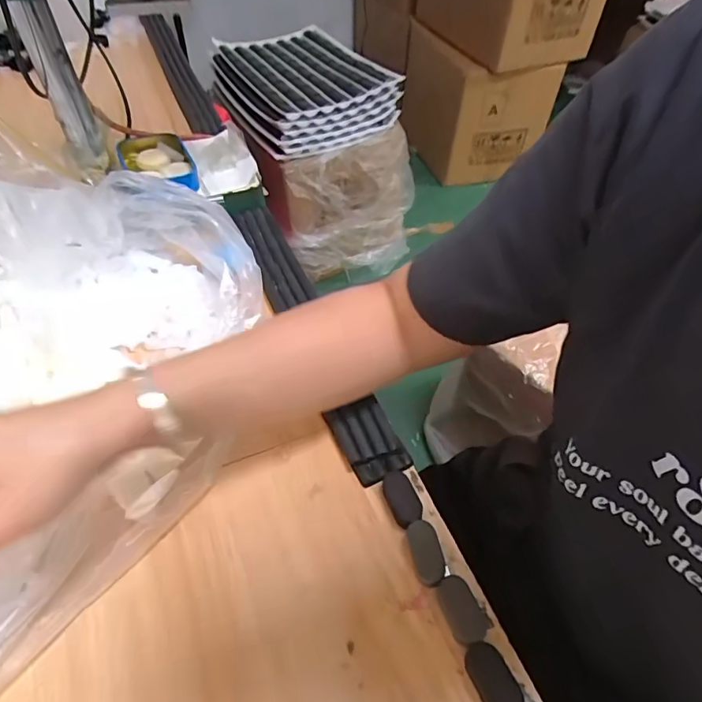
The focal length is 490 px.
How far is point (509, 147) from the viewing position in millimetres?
2073

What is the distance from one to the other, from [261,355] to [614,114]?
0.208m

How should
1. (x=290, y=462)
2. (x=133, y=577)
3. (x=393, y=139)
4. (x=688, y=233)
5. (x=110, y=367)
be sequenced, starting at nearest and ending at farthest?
(x=688, y=233), (x=133, y=577), (x=290, y=462), (x=110, y=367), (x=393, y=139)

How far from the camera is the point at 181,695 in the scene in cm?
26.5

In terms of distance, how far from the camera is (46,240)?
1.393 ft

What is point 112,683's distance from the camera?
0.878 ft

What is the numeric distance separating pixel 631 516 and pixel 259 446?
243 mm

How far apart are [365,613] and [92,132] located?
494 millimetres

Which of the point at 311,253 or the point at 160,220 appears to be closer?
the point at 160,220

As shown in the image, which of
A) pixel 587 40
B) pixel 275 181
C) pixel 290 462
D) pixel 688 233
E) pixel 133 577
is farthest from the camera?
pixel 587 40

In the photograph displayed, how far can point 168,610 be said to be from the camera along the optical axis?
29.1 cm

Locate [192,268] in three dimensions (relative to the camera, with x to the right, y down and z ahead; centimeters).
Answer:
(-15.3, -7.9, 46.8)

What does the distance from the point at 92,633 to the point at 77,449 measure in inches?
5.65

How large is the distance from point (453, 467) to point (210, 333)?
0.283 metres

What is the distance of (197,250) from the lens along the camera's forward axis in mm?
449

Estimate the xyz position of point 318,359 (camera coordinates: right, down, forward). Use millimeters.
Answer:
(-21, 5, 312)

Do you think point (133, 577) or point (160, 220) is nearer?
point (133, 577)

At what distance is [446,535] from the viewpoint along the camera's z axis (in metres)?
0.332

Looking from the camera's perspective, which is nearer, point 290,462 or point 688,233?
point 688,233

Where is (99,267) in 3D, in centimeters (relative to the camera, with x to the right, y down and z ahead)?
(-23.6, -7.8, 45.7)

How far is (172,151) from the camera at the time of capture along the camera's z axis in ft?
1.727

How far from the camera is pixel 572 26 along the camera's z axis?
1.914 meters

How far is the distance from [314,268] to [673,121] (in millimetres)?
1251
